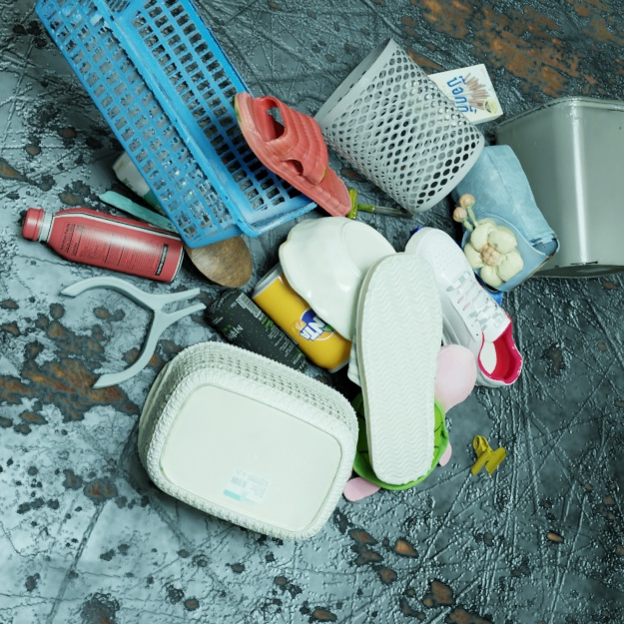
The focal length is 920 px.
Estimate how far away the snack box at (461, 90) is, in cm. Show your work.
Edge pixels: (455, 69), (478, 124)
Physical size across the view ≈ 8.7 cm
Size in pixels = √((478 - 455)² + (124 - 69)²) = 60 px
Depth = focal length · physical size / size in pixels = 920 · 8.7 / 60 = 133.4 cm
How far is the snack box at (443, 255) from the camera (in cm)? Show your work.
Edge pixels: (408, 239), (503, 294)
Physical size across the view ≈ 15.1 cm
Size in pixels = √((503 - 408)² + (294 - 239)²) = 110 px
Depth = focal length · physical size / size in pixels = 920 · 15.1 / 110 = 126.3 cm
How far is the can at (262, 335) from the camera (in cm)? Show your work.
Edge pixels: (222, 290), (303, 372)
Physical size across the view ≈ 14.0 cm
Size in pixels = √((303 - 222)² + (372 - 290)²) = 115 px
Depth = focal length · physical size / size in pixels = 920 · 14.0 / 115 = 112.0 cm
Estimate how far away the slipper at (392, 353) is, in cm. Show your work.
Edge pixels: (404, 252), (387, 483)
Physical size across the view ≈ 27.2 cm
Size in pixels = √((404 - 387)² + (483 - 252)²) = 232 px
Depth = focal length · physical size / size in pixels = 920 · 27.2 / 232 = 107.9 cm
